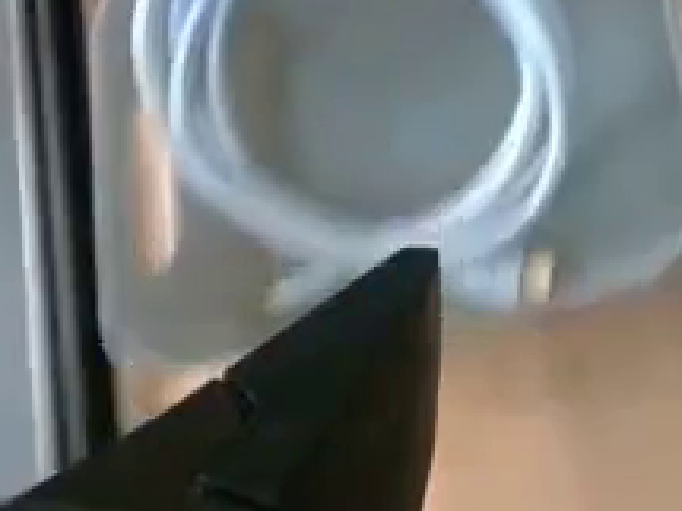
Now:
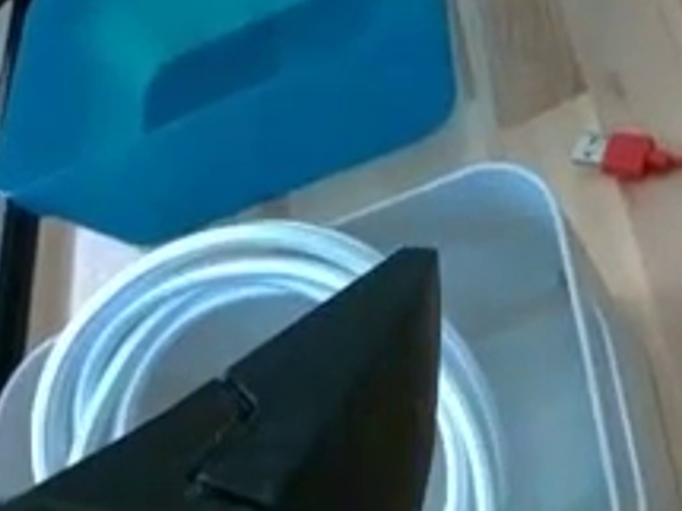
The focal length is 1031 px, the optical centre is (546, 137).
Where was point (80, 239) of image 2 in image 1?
out of view
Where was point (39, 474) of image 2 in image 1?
[146, 82]
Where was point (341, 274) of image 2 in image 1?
out of view
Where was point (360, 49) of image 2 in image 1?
out of view
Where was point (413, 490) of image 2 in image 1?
on the gripper
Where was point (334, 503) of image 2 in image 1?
on the gripper
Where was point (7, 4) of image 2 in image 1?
out of view
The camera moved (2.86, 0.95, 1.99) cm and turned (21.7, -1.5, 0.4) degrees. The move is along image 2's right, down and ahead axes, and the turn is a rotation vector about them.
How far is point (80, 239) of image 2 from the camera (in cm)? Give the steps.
In image 1: out of view, so can't triangulate
Depth by eye ≈ 48.1 cm
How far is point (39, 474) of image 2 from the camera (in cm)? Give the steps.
In image 1: (146, 82)
Lens distortion: small
Without the rotation = (146, 82) rotated by (-21.7, 1.5, -0.4) degrees = (157, 486)
Shift in x = 157 - 39 = 118 px
Pixels from centre = 157 - 546 = -389 px
Depth = (focal length · move right - pixels from centre · move ahead) / shift = (1031 · 2.86 - (-389) · 1.99) / 118 = (2948.66 - (-774.11)) / 118 = 3722.77 / 118 = 31.5 cm
